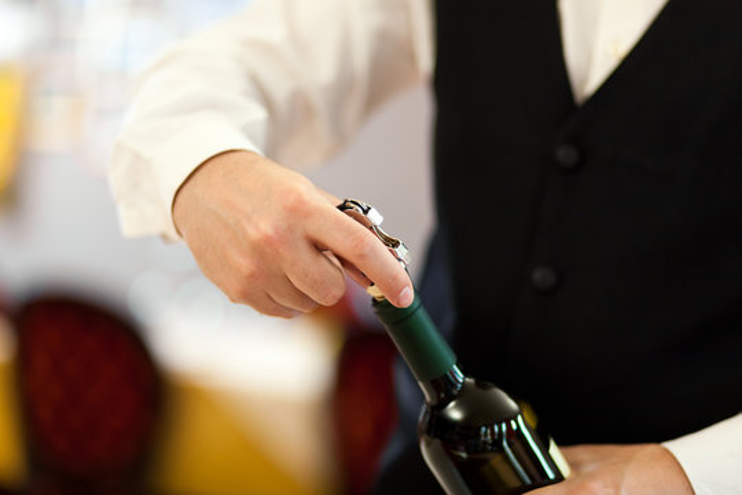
the bottle neck at (422, 349) breadth: 0.030 meters.
distance camera to the bottle neck at (422, 349): 0.825 meters.
measured depth of the metal corkscrew handle at (374, 227): 0.798 meters.
